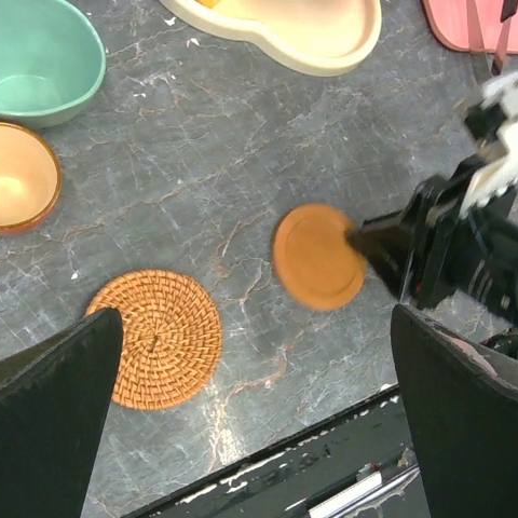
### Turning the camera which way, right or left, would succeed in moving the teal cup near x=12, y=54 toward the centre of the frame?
left

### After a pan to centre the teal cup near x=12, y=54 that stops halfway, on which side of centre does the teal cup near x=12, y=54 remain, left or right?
left

